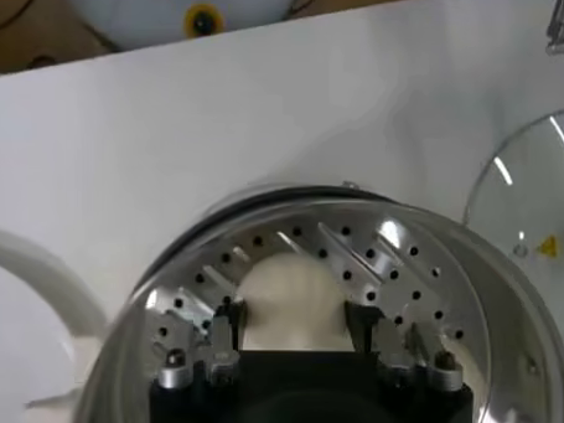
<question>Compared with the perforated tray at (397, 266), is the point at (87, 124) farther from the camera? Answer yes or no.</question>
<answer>Yes.</answer>
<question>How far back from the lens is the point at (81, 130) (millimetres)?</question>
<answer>392 millimetres.</answer>
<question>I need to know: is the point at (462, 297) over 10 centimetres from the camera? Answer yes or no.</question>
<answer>Yes.</answer>
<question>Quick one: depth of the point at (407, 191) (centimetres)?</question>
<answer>45.4 centimetres.</answer>
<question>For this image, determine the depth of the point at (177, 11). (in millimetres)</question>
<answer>880 millimetres.</answer>
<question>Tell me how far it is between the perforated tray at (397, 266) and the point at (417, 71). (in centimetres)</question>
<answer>24.9 centimetres.</answer>
